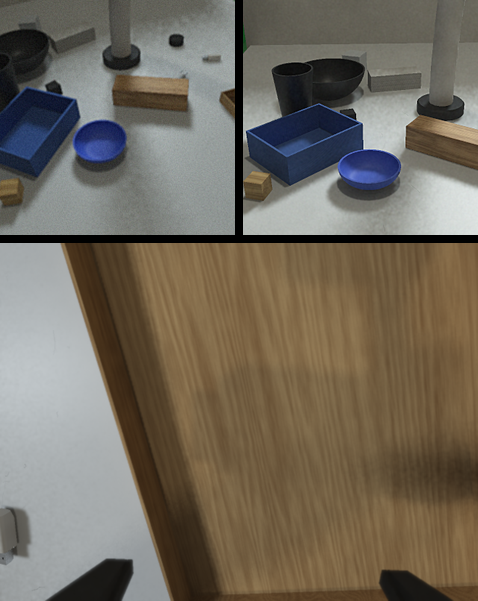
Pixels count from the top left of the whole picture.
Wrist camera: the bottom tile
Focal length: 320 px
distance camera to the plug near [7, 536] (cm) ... 22.4
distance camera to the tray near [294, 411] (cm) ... 16.9
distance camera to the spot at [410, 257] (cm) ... 14.1
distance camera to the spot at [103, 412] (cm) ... 19.5
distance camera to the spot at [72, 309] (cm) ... 18.1
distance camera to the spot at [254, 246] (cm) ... 15.2
